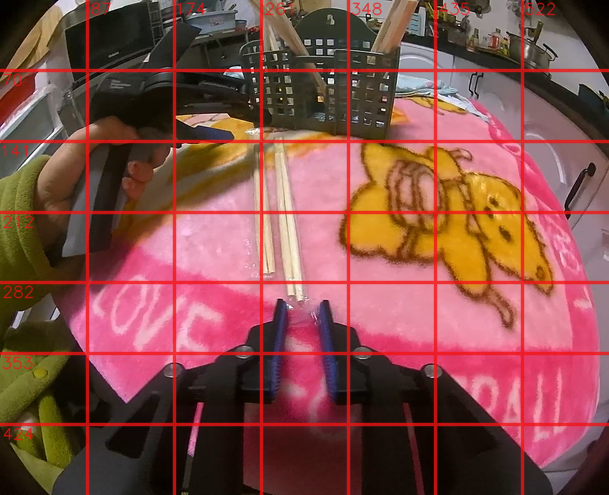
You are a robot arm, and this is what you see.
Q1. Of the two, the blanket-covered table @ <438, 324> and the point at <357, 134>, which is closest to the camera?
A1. Looking at the blanket-covered table @ <438, 324> and the point at <357, 134>, what sits nearer the lens is the blanket-covered table @ <438, 324>.

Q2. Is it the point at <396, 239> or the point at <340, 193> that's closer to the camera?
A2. Checking the point at <396, 239> against the point at <340, 193>, the one with less depth is the point at <396, 239>.

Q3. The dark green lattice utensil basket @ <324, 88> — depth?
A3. The dark green lattice utensil basket @ <324, 88> lies at roughly 20.6 cm from the camera.

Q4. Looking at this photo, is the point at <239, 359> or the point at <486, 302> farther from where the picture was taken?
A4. Checking the point at <239, 359> against the point at <486, 302>, the farther from the camera turns out to be the point at <486, 302>.

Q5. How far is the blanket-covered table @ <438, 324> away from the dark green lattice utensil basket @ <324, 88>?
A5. The distance separating the blanket-covered table @ <438, 324> and the dark green lattice utensil basket @ <324, 88> is roughly 24.1 cm.

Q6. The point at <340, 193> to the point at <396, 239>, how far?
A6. Taking depth into account, the point at <340, 193> and the point at <396, 239> are 5.9 cm apart.

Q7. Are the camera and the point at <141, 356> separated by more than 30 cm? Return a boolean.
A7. False

